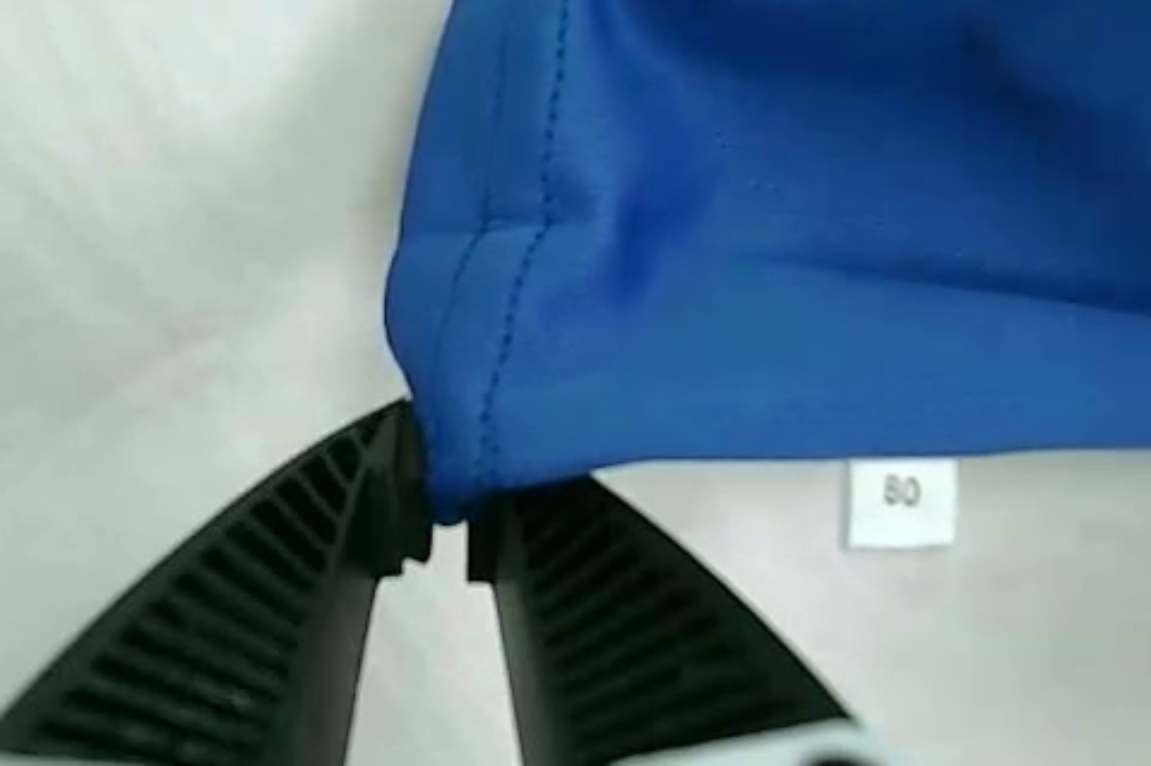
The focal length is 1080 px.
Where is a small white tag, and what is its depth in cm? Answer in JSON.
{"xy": [902, 500], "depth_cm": 17.4}
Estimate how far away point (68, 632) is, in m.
0.193
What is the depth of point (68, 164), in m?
0.165
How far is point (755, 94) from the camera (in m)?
0.155
